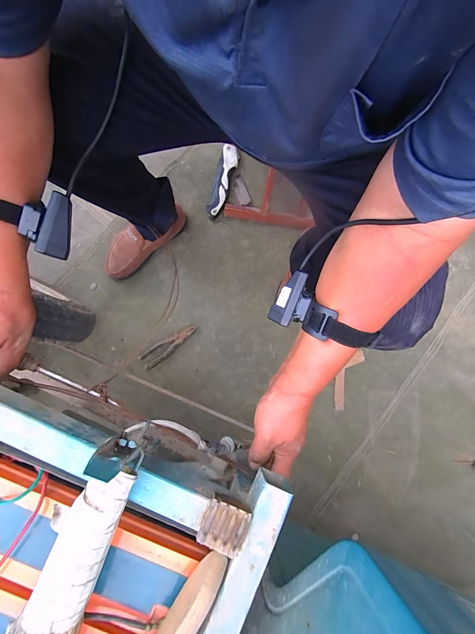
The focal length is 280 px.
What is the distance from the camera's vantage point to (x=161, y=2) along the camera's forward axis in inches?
6.75

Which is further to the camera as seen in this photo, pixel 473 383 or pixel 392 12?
pixel 473 383

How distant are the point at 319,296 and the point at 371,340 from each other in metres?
0.073

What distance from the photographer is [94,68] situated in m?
0.314

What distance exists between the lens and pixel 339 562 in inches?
9.37

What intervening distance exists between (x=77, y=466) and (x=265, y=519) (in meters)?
0.177

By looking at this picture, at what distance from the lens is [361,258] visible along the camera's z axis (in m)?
0.270

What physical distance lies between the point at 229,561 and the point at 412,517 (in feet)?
2.322

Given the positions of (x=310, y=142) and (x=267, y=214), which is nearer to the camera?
(x=310, y=142)

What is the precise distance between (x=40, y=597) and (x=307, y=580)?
0.744 feet

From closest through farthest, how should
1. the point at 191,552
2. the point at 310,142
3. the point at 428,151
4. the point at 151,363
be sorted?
the point at 428,151
the point at 310,142
the point at 191,552
the point at 151,363

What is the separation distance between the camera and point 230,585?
24.7 cm

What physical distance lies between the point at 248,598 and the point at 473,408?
82.3 centimetres

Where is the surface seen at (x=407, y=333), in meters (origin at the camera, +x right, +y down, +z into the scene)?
(0.206, 0.020, 0.334)

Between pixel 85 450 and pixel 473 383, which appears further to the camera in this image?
pixel 473 383

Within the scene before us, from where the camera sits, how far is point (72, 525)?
212 mm

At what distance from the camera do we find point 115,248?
69.9 centimetres

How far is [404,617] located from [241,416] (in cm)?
56.3

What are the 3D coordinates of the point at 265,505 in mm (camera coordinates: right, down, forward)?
(27, 176, 258)

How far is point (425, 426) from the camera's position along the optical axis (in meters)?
0.744

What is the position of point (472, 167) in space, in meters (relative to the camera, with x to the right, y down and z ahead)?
(0.147, -0.094, 0.173)

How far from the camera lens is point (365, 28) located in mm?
140

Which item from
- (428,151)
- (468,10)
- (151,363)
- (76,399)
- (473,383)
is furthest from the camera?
(473,383)
